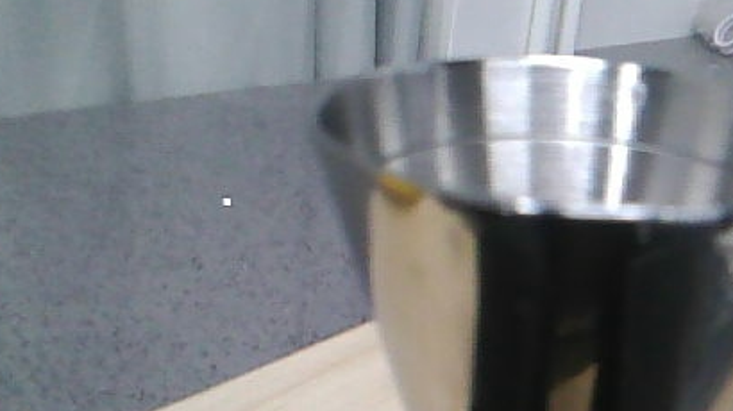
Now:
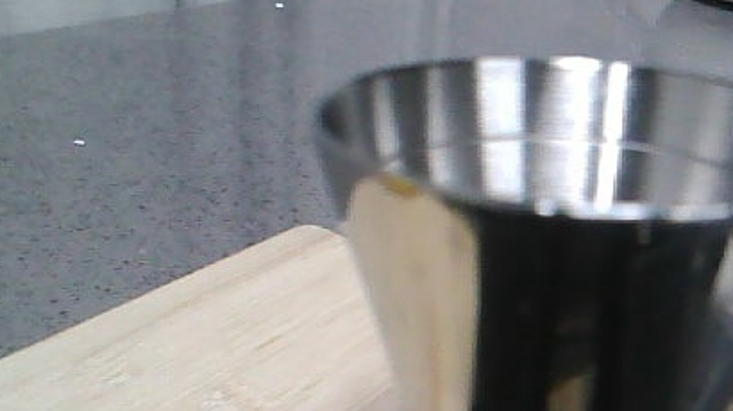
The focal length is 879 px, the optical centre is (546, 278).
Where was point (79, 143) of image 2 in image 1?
[227, 203]
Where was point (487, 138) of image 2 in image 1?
moved
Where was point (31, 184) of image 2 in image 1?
[184, 239]
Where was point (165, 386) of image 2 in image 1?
out of view
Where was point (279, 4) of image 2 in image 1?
hidden
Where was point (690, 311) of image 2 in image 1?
on the gripper
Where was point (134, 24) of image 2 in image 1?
[277, 93]
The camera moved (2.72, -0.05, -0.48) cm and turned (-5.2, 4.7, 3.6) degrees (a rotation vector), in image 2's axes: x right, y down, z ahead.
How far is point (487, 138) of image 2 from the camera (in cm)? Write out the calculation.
In image 1: it moved, so can't triangulate
Depth ≈ 10.7 cm
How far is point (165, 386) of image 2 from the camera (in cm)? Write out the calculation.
In image 1: out of view, so can't triangulate
Depth ≈ 27.0 cm
